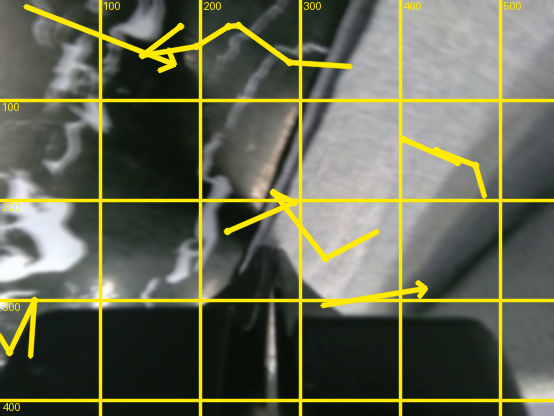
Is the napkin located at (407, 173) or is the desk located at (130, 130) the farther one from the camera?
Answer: the napkin
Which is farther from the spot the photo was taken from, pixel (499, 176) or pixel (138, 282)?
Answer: pixel (499, 176)
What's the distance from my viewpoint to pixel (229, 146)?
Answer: approximately 117 mm
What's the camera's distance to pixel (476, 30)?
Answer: approximately 131 mm
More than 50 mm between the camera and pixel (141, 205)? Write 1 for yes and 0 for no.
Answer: 1
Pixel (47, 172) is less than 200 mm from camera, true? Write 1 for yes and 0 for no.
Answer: 1
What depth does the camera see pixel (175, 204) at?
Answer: approximately 121 mm
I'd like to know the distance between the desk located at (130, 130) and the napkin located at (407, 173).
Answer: approximately 121 mm
